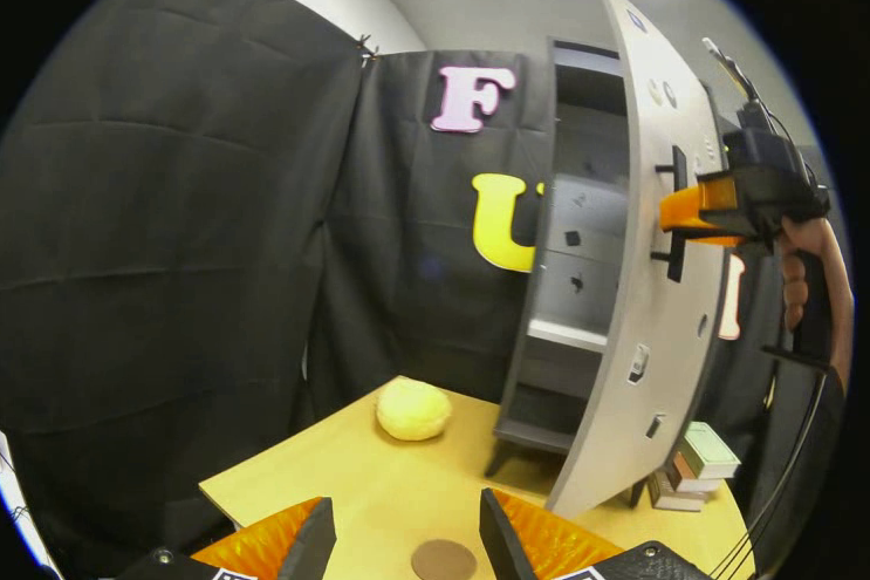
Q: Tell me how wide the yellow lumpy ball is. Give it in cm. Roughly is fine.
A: 16 centimeters
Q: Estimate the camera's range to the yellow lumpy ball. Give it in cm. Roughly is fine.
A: 80 centimeters
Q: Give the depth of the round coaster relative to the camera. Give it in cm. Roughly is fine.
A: 44 centimeters
